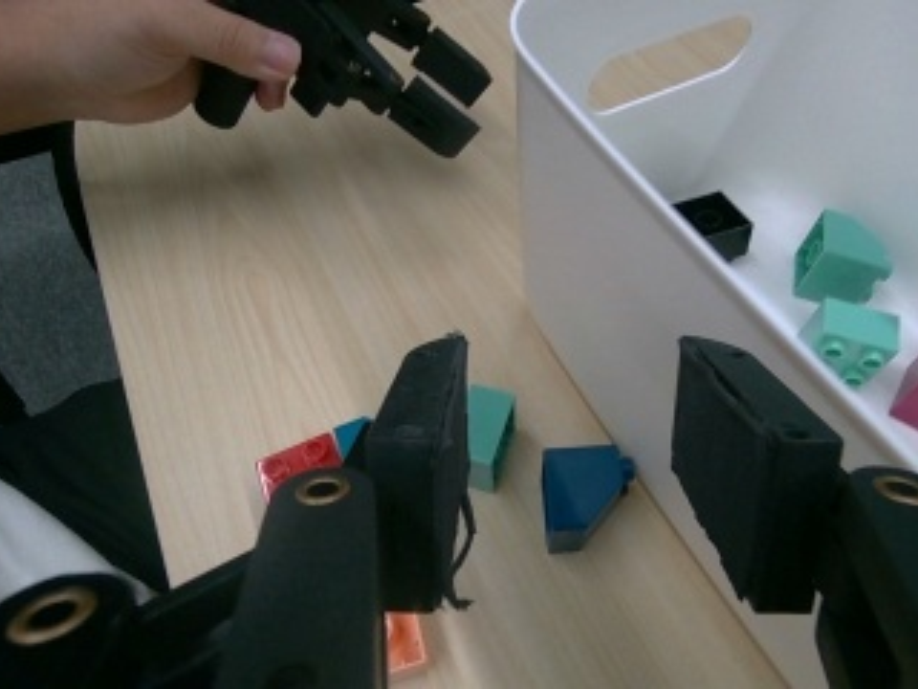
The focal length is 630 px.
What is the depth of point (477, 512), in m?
0.254
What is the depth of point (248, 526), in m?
0.252
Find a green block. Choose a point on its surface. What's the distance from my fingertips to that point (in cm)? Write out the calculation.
Where the fingertips would meet: at (567, 380), depth: about 11.2 cm
Green block: at (850, 334), depth: about 25.8 cm
Ahead = object depth - fingertip depth = 25.8 - 11.2 = 14.6 cm
Right of the fingertips: about 12.9 cm
Down from the fingertips: about -1.1 cm
Straight-line distance = sqrt(ahead^2 + right^2 + down^2) = sqrt(14.6^2 + 12.9^2 + (-1.1)^2) = 19.5 cm
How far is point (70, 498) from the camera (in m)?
0.317
